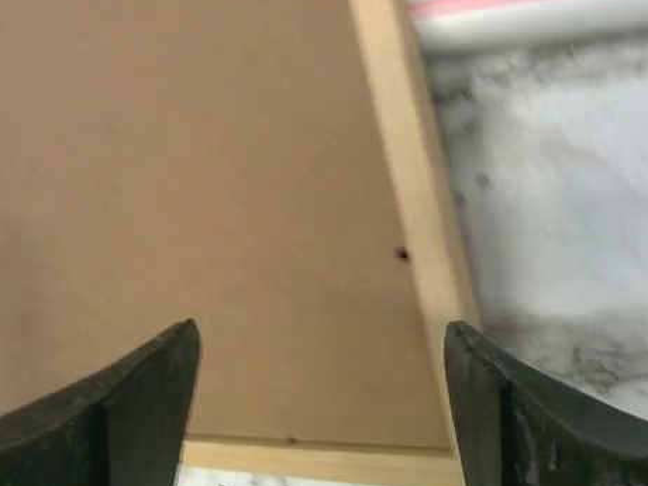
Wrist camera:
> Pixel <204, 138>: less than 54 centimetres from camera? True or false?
True.
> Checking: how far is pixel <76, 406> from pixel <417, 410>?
16.6 centimetres.
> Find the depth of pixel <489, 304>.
22.9 centimetres.
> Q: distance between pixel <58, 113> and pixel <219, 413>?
19.5 centimetres.
